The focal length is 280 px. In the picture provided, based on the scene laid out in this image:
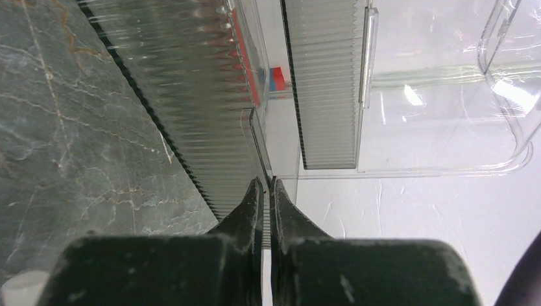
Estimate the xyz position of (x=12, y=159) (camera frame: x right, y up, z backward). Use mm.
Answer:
(-110, -3, -119)

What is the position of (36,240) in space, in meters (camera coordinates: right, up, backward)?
(-0.107, -0.040, -0.127)

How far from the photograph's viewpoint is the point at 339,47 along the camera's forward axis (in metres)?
0.17

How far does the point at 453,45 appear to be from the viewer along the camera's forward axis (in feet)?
1.83

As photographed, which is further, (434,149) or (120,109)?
(434,149)

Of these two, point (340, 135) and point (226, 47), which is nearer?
point (226, 47)

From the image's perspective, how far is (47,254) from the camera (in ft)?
0.43

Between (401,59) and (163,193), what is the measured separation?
0.58 m

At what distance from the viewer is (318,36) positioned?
0.17 metres

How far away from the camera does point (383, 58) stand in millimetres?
610

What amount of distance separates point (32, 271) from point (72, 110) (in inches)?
3.13

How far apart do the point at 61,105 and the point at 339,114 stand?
17.3cm

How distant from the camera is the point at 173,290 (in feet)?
0.10

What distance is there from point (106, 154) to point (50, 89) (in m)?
0.05

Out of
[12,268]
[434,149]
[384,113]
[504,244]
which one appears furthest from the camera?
[384,113]

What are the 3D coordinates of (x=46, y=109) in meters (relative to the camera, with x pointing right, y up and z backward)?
(-0.108, 0.021, -0.134)

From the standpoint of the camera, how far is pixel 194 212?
280mm

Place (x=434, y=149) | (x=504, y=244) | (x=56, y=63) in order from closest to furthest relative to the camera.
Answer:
(x=56, y=63), (x=504, y=244), (x=434, y=149)

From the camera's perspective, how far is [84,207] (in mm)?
152

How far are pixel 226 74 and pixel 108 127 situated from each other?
0.08m

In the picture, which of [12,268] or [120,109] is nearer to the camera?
[12,268]

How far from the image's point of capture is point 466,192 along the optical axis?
1.791ft

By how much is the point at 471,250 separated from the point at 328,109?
0.49 metres
